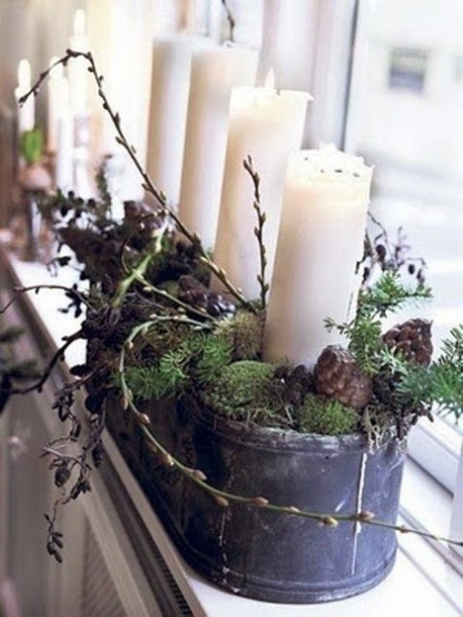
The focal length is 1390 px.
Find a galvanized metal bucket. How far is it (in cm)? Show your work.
Location: (281, 482)
Opposite edges: (113, 431), (396, 548)
Apparent size = sqrt((396 - 113)^2 + (548 - 431)^2) = 306 px
Real size ≈ 25.2 cm
Distance = focal length * real size / apparent size = 1390 * 25.2 / 306 = 114.5 cm
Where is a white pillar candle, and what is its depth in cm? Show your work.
Location: (317, 252)
Opposite edges: (295, 364), (334, 147)
Apparent size = sqrt((334 - 295)^2 + (364 - 147)^2) = 220 px
Real size ≈ 18.7 cm
Distance = focal length * real size / apparent size = 1390 * 18.7 / 220 = 118.2 cm
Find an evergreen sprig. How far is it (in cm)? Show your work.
Location: (390, 294)
Opposite edges: (359, 302), (428, 287)
Apparent size = sqrt((428 - 359)^2 + (302 - 287)^2) = 71 px
Real size ≈ 6.4 cm
Distance = focal length * real size / apparent size = 1390 * 6.4 / 71 = 125.3 cm
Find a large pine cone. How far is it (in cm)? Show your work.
Location: (341, 377)
Opposite edges: (321, 354), (365, 404)
Apparent size = sqrt((365 - 321)^2 + (404 - 354)^2) = 67 px
Real size ≈ 5.5 cm
Distance = focal length * real size / apparent size = 1390 * 5.5 / 67 = 114.1 cm
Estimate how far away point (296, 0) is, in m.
1.635
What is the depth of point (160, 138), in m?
1.615
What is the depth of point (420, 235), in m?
1.511
